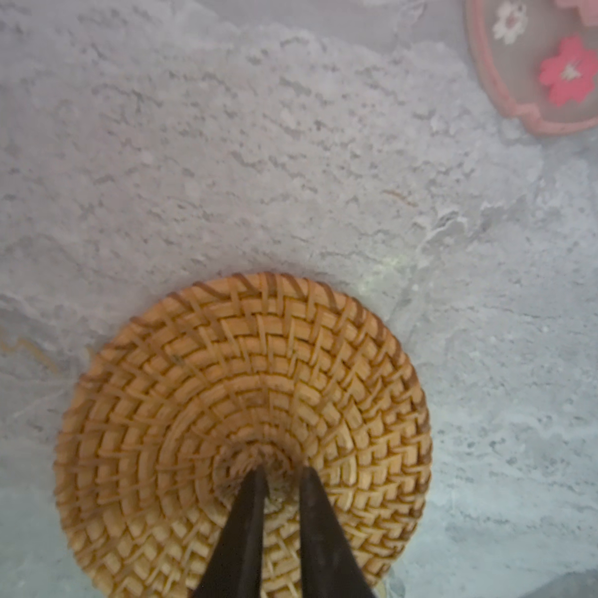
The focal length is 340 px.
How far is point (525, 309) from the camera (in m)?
0.108
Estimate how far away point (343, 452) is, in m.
0.097
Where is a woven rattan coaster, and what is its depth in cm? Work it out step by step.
Position in the image: (223, 382)
Opposite edges: (59, 435), (430, 435)
Apparent span = 430 - 59 = 371 px
Physical span ≈ 10.2 cm
Distance from the camera = focal length · physical span / apparent span = 340 · 10.2 / 371 = 9.3 cm
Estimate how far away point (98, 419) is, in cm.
8.6
